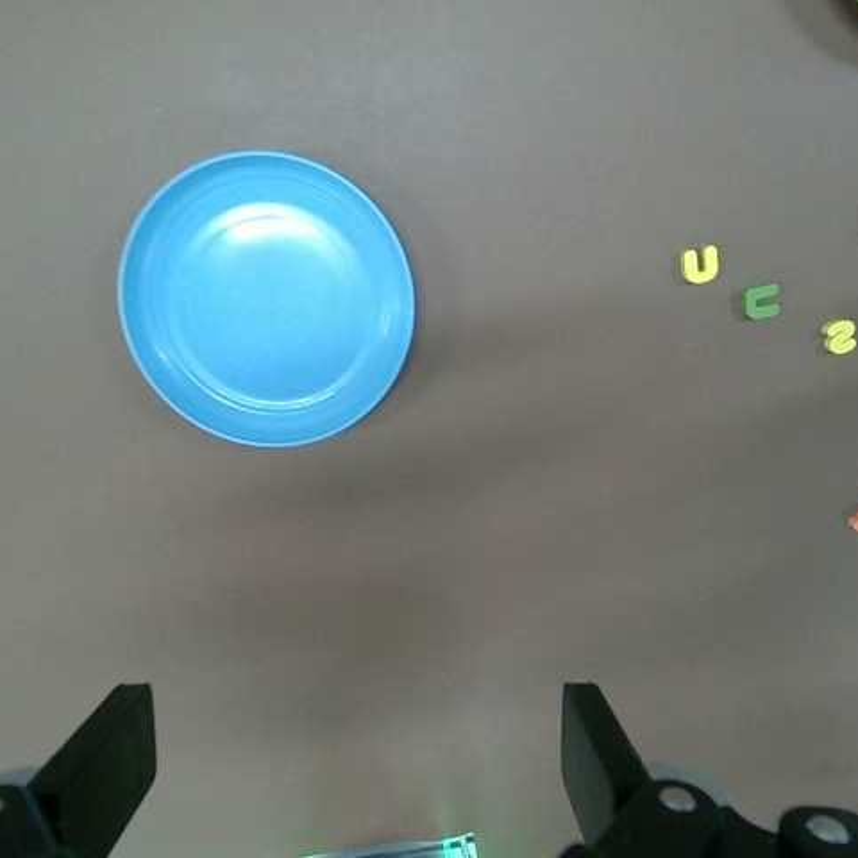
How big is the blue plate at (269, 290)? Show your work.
Real size ≈ 19.6 cm
Edges: (267, 152), (267, 445)
Apparent size = 445 − 152 = 293 px
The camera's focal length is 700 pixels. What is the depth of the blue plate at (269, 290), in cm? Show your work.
Depth = focal length × real size / apparent size = 700 × 19.6 / 293 = 46.8 cm
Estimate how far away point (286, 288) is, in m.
0.479
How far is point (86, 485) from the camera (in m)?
0.524
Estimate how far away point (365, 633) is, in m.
0.573
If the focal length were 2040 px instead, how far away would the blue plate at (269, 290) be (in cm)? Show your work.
Depth = focal length × real size / apparent size = 2040 × 19.6 / 293 = 136.5 cm
